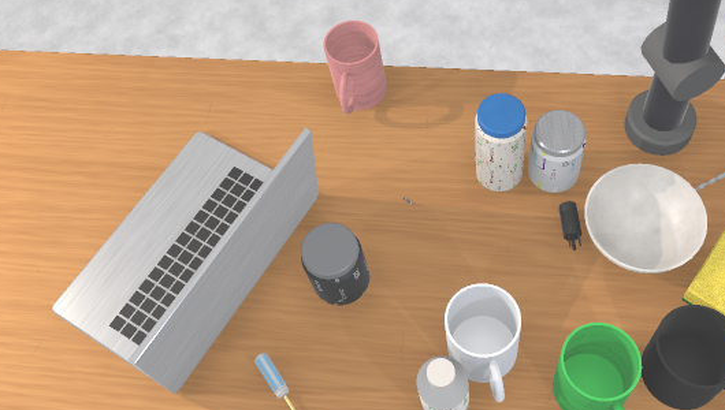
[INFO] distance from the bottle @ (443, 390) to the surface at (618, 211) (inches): 14.0
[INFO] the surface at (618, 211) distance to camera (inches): 40.9
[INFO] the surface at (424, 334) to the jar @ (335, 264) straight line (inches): 5.9
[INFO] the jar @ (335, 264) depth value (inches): 37.5
